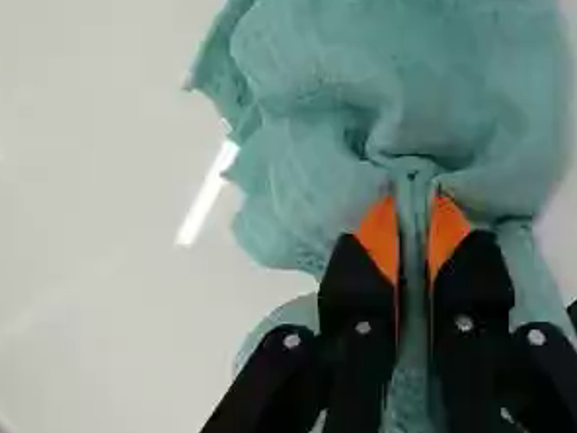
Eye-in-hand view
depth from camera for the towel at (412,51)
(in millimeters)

161 millimeters

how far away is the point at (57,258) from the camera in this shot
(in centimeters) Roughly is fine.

44 centimeters

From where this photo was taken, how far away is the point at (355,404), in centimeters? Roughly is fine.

11 centimeters

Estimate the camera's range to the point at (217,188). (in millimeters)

299 millimeters

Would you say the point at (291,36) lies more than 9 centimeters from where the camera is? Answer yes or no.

yes

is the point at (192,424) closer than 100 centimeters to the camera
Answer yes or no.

yes

